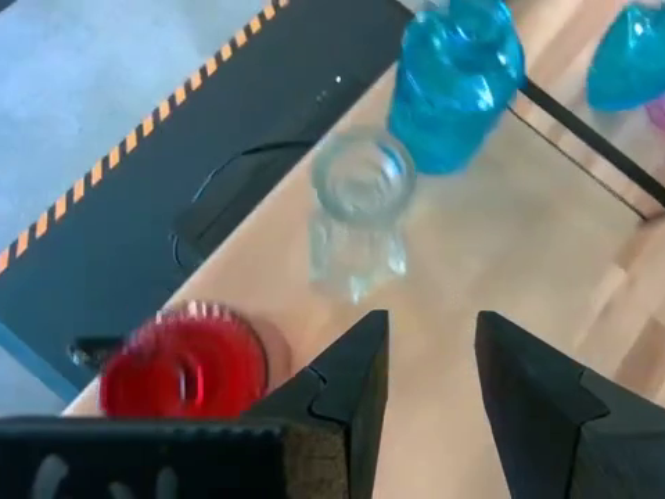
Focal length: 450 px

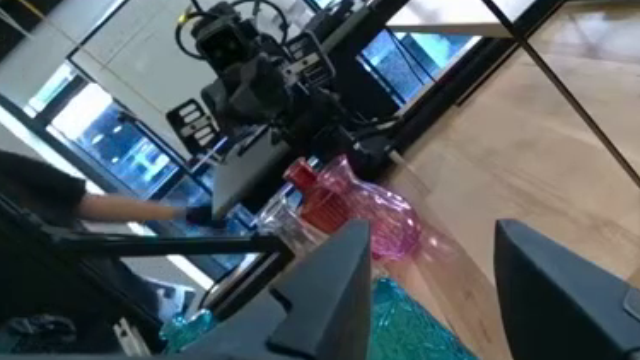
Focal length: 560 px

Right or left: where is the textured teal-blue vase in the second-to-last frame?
right
